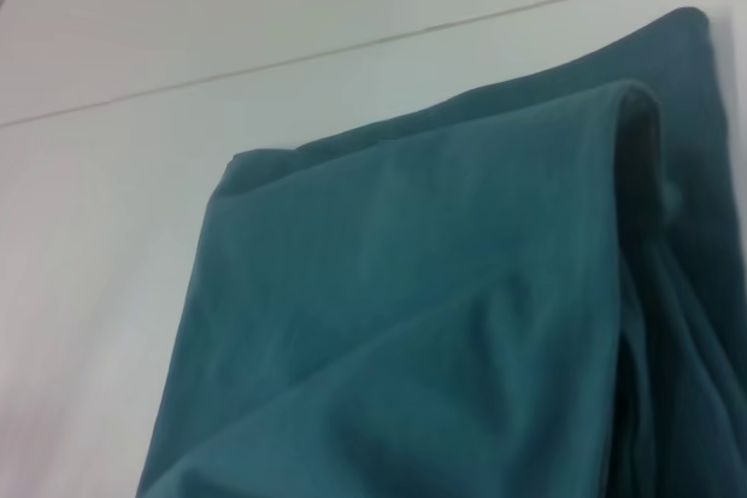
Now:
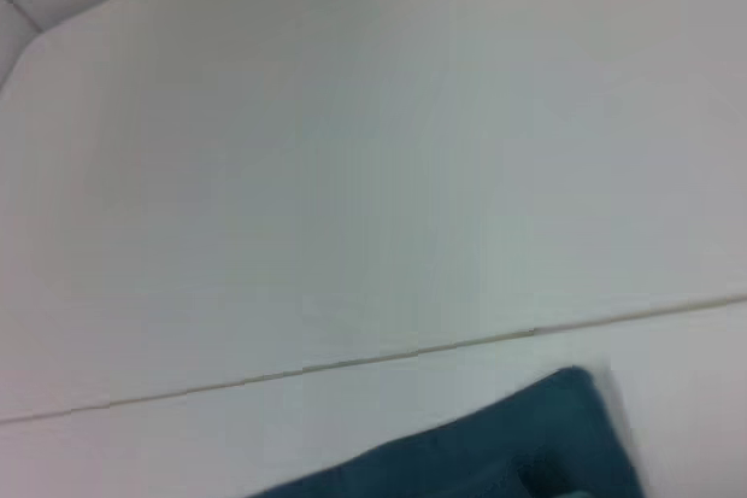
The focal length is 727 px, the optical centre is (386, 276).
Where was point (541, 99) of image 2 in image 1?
out of view
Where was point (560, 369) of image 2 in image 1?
[675, 9]
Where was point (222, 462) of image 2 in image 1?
[314, 109]
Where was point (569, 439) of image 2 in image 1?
[668, 79]
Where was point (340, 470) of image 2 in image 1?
[425, 114]
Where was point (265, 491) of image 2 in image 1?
[352, 132]
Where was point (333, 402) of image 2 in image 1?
[427, 54]
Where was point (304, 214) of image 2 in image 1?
out of view
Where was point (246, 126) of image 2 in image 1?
out of view
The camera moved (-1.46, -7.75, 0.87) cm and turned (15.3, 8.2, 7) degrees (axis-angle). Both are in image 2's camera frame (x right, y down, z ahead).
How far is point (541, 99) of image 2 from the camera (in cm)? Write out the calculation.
In image 1: out of view, so can't triangulate
Estimated depth ≈ 45.1 cm
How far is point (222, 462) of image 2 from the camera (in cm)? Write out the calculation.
In image 1: (314, 109)
Lens distortion: small
Without the rotation = (314, 109) rotated by (-15.3, -8.2, -7) degrees = (201, 321)
Disparity in y = 321 - 462 = -141 px
Pixels from centre = 321 - 276 = 45 px
Depth = (focal length * move down - pixels from centre * move ahead) / disparity = (727 * (-7.75) - 45 * 0.87) / (-141) = (-5634.25 - 39.15) / (-141) = -5673.4 / (-141) = 40.2 cm
